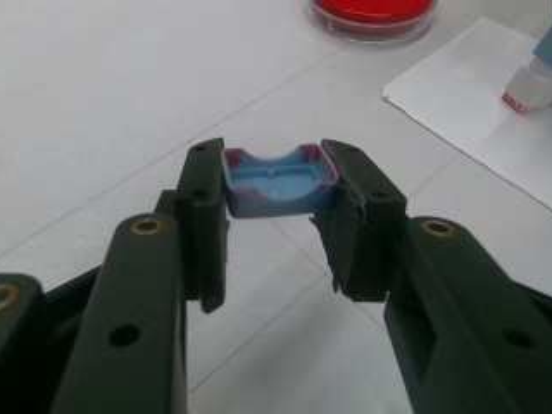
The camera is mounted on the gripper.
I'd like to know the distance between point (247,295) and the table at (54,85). Around 16.7 centimetres.
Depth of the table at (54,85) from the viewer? Around 20.4 centimetres.
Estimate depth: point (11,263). Around 14.4 centimetres.
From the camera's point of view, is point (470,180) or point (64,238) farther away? Point (470,180).
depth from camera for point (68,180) Around 16.7 centimetres.
